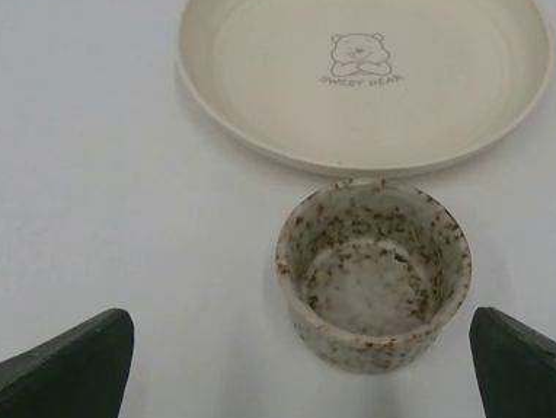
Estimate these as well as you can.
So how far away from us is the small brown-speckled bowl at (374, 274) in this picture (mm)?

That's 239 mm.

What distance separates the round cream plate at (272, 53) from the camera (mm)?

The depth is 335 mm.

the depth at the surface at (338, 192) (mm)?

Maybe 228 mm.

Is the camera closer to the surface at (173, 277) than to the surface at (281, 101)?

Yes

How far back from the surface at (80, 280) is the surface at (310, 70) along the optical axis (mm)?

Around 70 mm, I think.

Could you work out the distance between the round cream plate at (272, 53) and the small brown-speckled bowl at (374, 274) (mm)?

roughly 157 mm

What's the z-distance of the surface at (34, 139) from the camera (mm)?

Estimated at 305 mm.

What is the direct line distance between the surface at (34, 139) and the surface at (310, 70) (mm)?

Just about 151 mm.

